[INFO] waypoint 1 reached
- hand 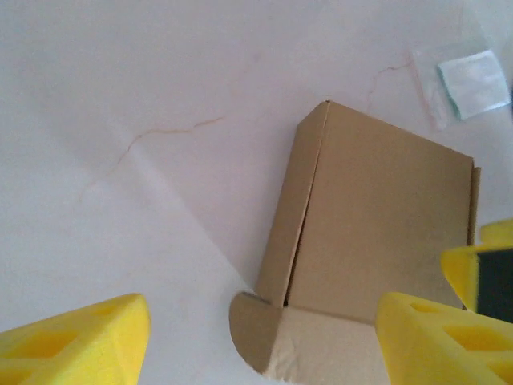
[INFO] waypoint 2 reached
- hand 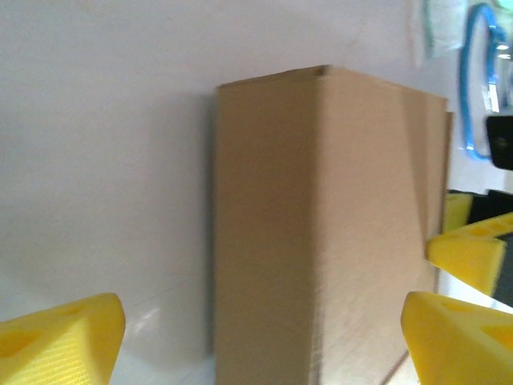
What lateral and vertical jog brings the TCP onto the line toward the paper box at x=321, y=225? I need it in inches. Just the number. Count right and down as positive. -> [0.8, -0.7]
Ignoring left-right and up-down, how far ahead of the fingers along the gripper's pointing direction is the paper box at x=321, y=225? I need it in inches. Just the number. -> 0.8
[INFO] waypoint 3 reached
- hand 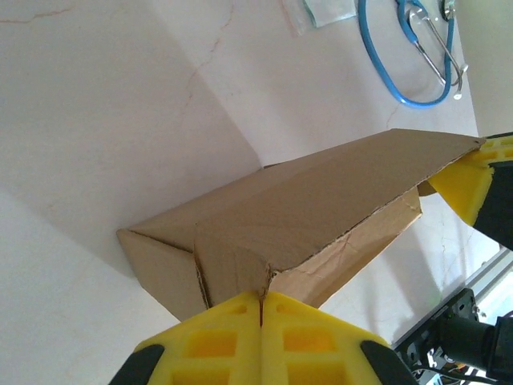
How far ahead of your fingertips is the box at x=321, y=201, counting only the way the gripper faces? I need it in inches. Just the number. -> 1.6
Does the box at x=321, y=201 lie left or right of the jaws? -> right
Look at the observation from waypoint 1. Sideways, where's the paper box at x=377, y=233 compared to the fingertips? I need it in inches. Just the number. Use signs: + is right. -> 3.4
